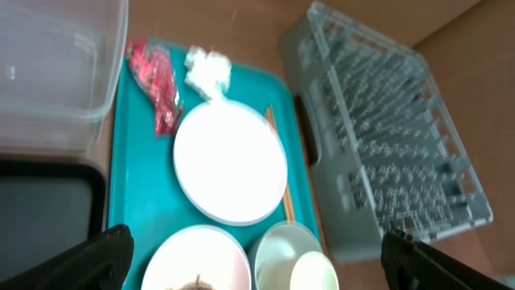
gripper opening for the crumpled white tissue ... 66 millimeters
